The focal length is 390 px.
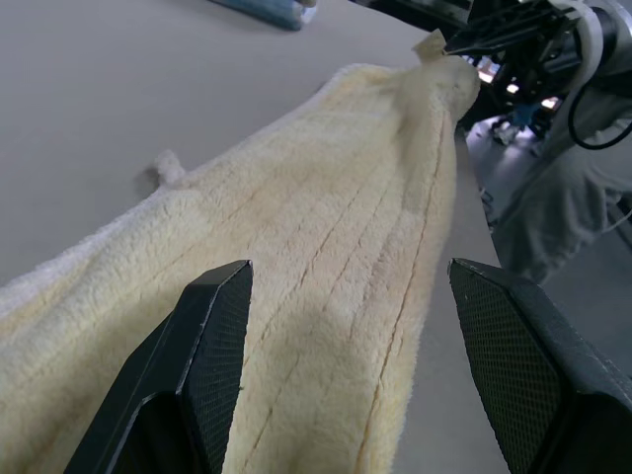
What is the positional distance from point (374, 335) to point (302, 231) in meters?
0.050

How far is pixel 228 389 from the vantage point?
8.0cm

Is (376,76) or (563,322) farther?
(376,76)

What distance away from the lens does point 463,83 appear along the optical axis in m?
0.271

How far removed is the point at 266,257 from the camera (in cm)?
14.0

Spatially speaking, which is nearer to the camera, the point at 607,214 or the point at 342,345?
the point at 342,345

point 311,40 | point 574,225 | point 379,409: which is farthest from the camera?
point 574,225

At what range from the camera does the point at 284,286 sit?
0.132 m

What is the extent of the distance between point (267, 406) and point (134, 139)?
146mm

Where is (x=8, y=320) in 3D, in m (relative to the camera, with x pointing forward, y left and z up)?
(0.097, 0.078, -0.020)

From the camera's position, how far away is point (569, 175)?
870mm

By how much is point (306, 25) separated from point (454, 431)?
0.435m

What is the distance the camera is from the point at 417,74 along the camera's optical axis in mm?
289

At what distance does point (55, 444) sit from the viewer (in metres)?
0.085

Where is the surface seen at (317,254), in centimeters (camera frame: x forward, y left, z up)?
(14.9, 0.0, -0.5)

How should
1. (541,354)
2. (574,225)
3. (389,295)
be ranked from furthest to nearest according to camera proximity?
(574,225) → (389,295) → (541,354)

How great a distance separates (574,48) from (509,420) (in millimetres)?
314

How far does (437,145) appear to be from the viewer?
0.767 feet

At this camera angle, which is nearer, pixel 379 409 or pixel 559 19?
pixel 379 409

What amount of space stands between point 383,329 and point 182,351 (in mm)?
86

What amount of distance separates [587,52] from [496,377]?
0.308 m

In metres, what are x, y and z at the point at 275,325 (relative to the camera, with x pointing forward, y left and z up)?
(0.119, 0.013, -0.026)

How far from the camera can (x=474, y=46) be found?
10.48 inches
